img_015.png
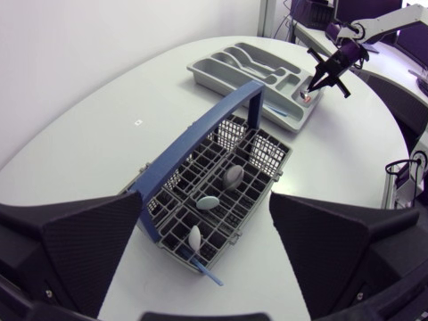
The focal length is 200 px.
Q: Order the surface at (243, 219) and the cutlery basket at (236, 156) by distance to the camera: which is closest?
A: The surface at (243, 219) is closest.
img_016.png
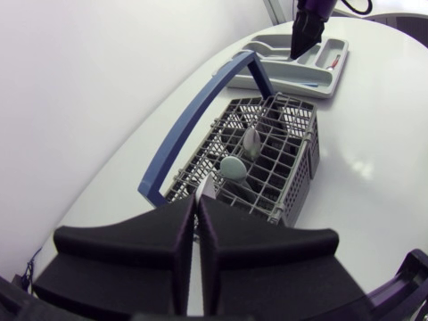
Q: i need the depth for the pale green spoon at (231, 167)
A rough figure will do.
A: Maybe 22 cm.
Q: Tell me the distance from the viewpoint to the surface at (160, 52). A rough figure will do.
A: Depth: 69 cm.
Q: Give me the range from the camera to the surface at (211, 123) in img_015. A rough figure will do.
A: About 18 cm.
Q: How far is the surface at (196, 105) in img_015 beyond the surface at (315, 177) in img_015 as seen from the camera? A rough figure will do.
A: 12 cm behind.
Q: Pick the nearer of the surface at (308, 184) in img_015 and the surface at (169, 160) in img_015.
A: That's the surface at (169, 160) in img_015.
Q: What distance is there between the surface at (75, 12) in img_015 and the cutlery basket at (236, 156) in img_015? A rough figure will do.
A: 60 cm or so.
